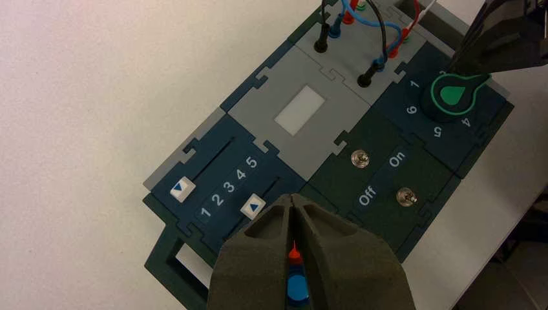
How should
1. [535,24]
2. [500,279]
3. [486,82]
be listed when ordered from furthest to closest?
1. [500,279]
2. [486,82]
3. [535,24]

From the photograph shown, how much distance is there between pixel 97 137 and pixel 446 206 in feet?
1.39

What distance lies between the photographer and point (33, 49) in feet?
1.15

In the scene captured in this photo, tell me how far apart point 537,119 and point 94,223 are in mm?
547

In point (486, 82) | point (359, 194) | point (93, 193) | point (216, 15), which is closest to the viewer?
point (359, 194)

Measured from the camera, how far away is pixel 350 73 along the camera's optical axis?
0.27 m

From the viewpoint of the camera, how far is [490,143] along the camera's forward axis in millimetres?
340

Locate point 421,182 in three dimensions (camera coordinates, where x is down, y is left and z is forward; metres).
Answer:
(0.025, -0.135, 0.253)

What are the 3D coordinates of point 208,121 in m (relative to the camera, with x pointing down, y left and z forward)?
(-0.032, 0.059, 0.256)

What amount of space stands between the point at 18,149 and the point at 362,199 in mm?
388

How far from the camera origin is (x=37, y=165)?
0.32m

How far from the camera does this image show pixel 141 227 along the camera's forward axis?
0.31 m

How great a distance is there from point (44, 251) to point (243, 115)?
0.27 meters

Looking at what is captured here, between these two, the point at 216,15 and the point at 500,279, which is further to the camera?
the point at 500,279

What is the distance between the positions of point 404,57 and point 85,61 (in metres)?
0.38

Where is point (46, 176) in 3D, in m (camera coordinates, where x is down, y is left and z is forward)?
(0.025, 0.262, 0.320)

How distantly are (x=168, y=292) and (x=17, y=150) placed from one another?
0.24 m

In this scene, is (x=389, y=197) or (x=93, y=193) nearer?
(x=389, y=197)

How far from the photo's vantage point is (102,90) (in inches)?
13.53

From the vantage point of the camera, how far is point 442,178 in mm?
255

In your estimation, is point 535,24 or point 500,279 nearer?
point 535,24

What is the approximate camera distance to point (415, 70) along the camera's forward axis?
27.6cm

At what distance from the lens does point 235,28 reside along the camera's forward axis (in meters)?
0.37
